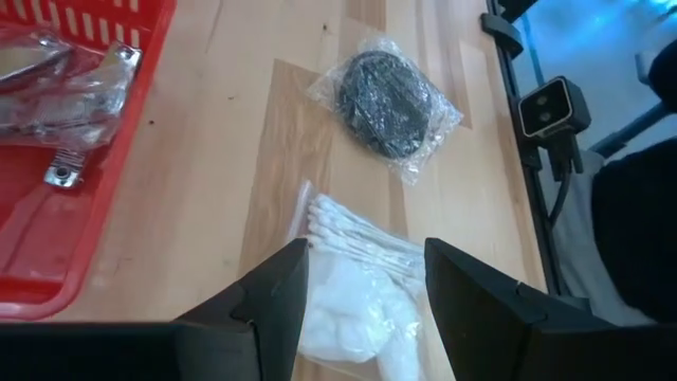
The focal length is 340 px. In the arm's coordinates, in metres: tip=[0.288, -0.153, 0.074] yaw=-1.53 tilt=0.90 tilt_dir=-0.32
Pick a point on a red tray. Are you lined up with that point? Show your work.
Red tray: pixel (53, 218)
Going straight down, the gripper lands at: (292, 300)
Error right in the picture: about -0.114 m
Error up in the picture: about 0.027 m
Picture right, in the arm's axes = (cos(yaw), sin(yaw)) = (cos(-1.53), sin(-1.53)) = (0.041, -0.999)
Picture up, in the arm's axes = (-sin(yaw), cos(yaw)) = (0.999, 0.041)
Move = error right * picture right + error up * picture up = -0.114 * (0.041, -0.999) + 0.027 * (0.999, 0.041) = (0.022, 0.115) m
New position = tip + move = (0.288, -0.153) + (0.022, 0.115) = (0.310, -0.038) m
Length of the move = sqrt(0.022^2 + 0.115^2) = 0.117 m
Lined up (within 0.02 m)? 0.117 >= 0.02, so no
